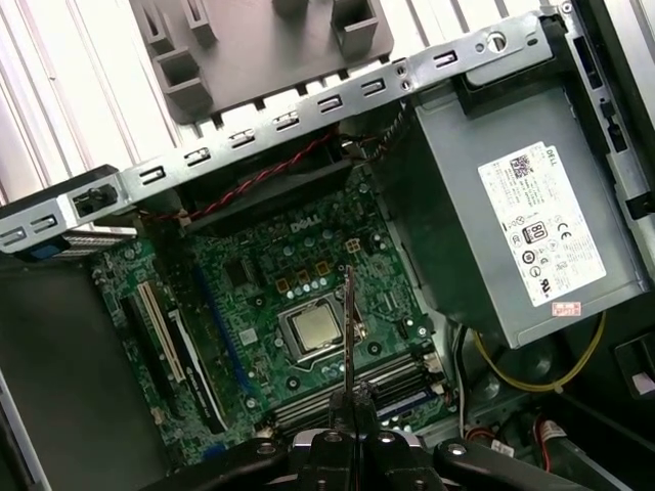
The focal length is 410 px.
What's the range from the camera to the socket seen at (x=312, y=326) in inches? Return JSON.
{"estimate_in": 13.4}

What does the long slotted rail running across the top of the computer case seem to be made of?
Silvery metal

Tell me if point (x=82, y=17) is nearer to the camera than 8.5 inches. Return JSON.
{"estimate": false}

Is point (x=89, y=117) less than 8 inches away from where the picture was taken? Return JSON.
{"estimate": false}

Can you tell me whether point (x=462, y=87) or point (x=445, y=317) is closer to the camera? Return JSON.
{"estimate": "point (x=462, y=87)"}

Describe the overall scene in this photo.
The view looks down into an open Dell desktop computer case with a green motherboard, a processor in its socket and a grey power supply bearing a white label. A dark gripper reaches in from the bottom edge, with a thin tool-like piece pointing up over the board. A ridged, light metallic surface lies outside the case at the top.

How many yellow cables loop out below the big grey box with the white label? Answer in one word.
One

